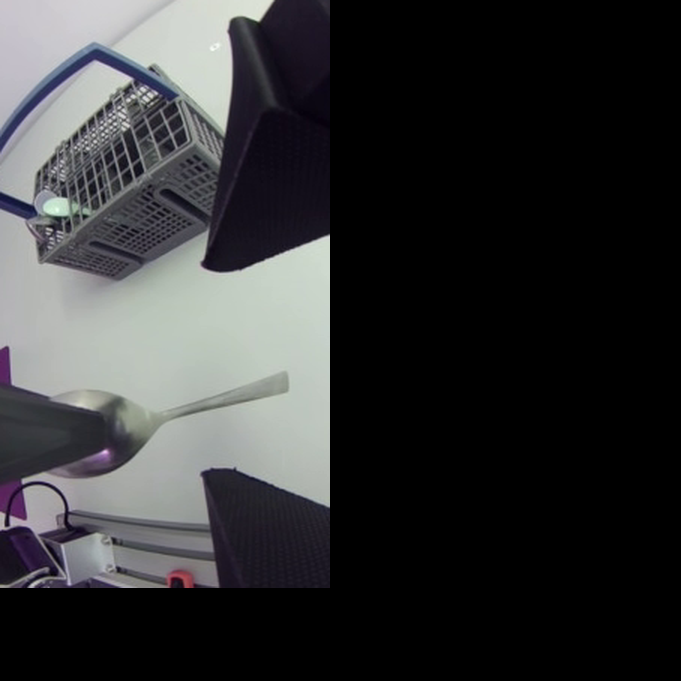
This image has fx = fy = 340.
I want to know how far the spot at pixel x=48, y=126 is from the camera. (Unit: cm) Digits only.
71.1
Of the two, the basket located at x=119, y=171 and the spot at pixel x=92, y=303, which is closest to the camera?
basket located at x=119, y=171
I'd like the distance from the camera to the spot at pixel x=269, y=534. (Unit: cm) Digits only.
5.9
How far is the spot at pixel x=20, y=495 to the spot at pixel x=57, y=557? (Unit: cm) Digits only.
28.7
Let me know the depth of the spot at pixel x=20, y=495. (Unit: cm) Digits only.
51.9
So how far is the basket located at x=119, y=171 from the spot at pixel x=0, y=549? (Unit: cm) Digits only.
41.0
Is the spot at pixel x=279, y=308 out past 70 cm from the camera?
no
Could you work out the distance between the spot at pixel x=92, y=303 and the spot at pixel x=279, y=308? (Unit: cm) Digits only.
27.1
